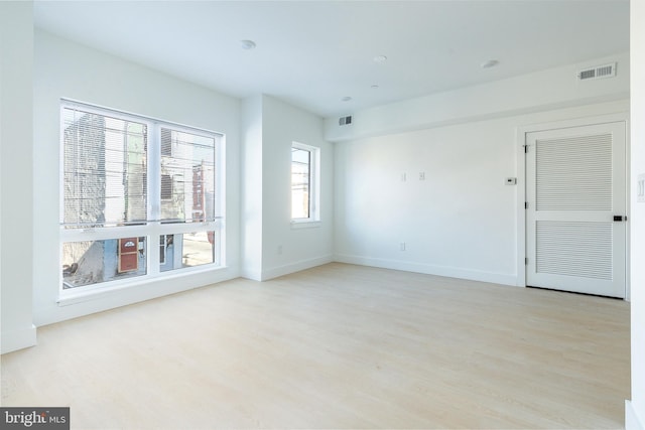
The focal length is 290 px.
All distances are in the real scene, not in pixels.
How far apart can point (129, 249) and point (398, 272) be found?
3.97 meters

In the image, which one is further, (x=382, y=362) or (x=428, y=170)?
(x=428, y=170)

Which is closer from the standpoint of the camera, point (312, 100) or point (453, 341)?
point (453, 341)

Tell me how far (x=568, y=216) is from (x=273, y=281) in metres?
4.14

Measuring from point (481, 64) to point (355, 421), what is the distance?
12.8 ft

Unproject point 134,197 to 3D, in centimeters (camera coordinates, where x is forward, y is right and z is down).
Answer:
(355, -227, -21)

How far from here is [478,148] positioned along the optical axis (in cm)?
448

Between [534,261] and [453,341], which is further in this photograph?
[534,261]

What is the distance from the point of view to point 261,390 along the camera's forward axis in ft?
5.95

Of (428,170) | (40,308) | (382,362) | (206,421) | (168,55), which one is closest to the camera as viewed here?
(206,421)

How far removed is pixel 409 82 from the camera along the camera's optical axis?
401cm

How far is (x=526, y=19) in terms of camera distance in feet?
8.72

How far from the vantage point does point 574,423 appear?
153cm

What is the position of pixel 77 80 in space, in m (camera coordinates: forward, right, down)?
(3.01, -2.51, -1.38)

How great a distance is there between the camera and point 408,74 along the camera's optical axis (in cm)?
376

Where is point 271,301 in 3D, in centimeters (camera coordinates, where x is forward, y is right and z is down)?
(351, -61, 103)

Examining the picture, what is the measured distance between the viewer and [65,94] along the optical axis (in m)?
2.93

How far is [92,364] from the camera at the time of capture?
6.88ft

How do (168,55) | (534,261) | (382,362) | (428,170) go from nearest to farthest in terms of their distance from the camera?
(382,362) < (168,55) < (534,261) < (428,170)

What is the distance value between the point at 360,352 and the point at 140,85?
379 centimetres

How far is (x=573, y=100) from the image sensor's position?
3.55 m

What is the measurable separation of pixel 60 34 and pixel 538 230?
5.99 metres

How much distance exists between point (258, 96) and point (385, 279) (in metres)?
3.42
